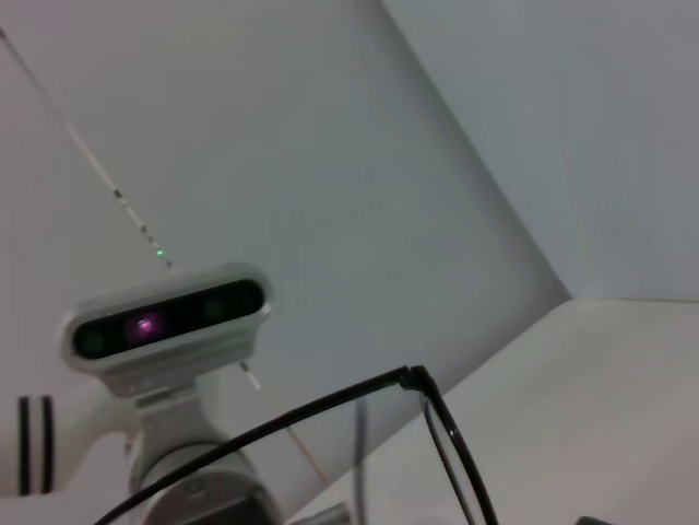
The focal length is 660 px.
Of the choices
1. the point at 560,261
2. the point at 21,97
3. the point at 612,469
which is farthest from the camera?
the point at 560,261

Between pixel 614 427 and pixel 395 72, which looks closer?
pixel 614 427

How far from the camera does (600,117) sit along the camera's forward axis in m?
0.581

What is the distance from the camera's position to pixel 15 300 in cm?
64.0

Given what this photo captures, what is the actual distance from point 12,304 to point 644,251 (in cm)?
61.2

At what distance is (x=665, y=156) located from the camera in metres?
0.544

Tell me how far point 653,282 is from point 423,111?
1.032 ft

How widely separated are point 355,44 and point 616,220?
0.342 meters

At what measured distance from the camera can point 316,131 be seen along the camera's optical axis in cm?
73.6

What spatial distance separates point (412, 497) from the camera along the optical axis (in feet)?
2.039

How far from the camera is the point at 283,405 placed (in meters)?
0.713

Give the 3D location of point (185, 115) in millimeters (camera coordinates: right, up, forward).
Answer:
(-179, 155, 692)

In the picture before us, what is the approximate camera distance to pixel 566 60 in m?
0.573

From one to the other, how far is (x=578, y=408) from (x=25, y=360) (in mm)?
515

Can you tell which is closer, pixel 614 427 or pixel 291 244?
pixel 614 427

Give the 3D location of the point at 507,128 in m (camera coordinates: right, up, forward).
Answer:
(0.163, 0.147, 0.721)

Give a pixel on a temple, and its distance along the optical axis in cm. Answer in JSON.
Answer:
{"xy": [431, 428], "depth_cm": 73.9}

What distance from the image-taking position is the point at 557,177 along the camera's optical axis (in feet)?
2.295
